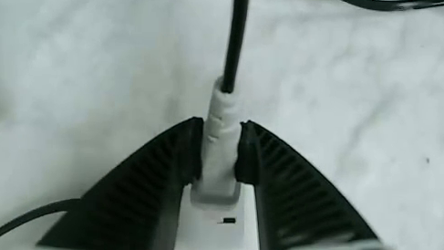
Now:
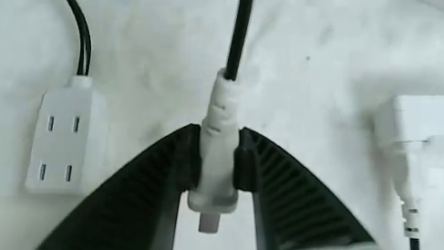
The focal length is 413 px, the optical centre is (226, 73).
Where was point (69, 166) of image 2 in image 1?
hidden
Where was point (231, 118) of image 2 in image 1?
moved
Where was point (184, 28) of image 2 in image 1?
[279, 95]
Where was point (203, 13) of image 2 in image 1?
[303, 81]
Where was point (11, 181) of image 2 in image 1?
hidden
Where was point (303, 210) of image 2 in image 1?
on the gripper
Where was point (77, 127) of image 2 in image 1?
hidden
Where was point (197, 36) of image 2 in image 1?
[293, 106]
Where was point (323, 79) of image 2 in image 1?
[443, 190]
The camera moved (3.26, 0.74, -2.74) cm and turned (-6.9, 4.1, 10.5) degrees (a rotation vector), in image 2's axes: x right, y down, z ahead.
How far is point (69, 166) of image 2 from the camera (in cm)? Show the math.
Same point in image 1: hidden, so can't triangulate
Depth by eye ≈ 20.1 cm
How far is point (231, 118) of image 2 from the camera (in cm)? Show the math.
Same point in image 1: it moved, so can't triangulate
Depth by eye ≈ 12.6 cm
